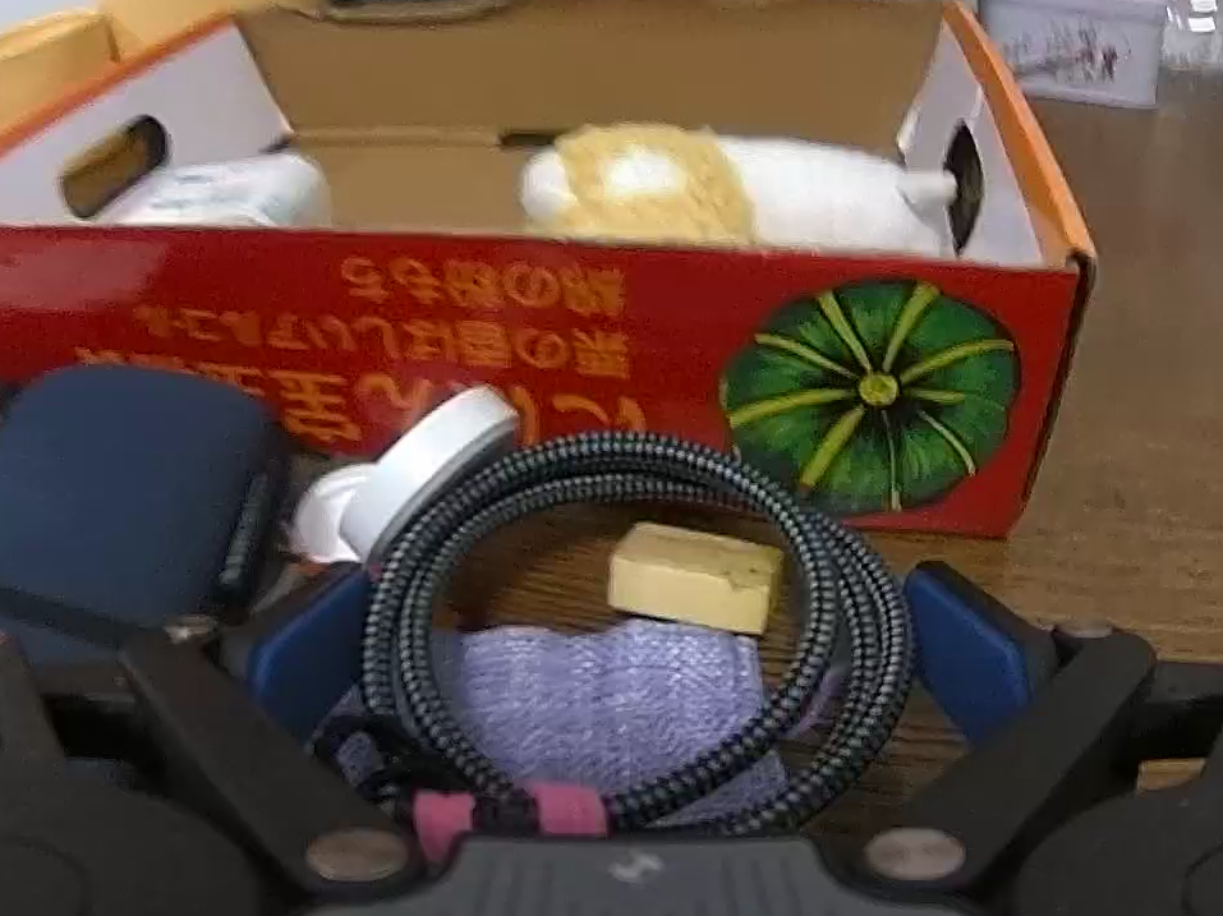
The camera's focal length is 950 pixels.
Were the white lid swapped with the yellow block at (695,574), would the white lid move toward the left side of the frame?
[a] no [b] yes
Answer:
a
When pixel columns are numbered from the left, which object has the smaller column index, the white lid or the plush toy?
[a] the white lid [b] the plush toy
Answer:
a
